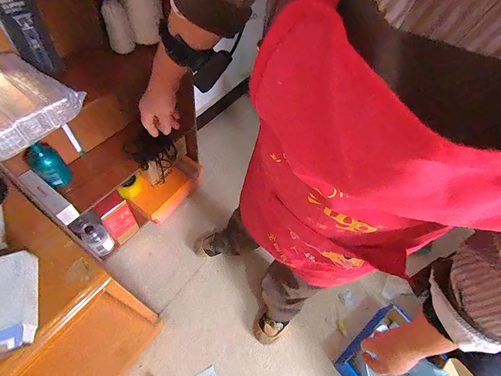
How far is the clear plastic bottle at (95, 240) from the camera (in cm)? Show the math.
Opposite edges: (85, 224), (110, 253)
Actual size ≈ 13.7 cm
Size in pixels = sqrt((110 - 85)^2 + (253 - 224)^2) = 38 px
Focal length ≈ 280 px
Distance = focal length * actual size / size in pixels = 280 * 13.7 / 38 = 100.9 cm
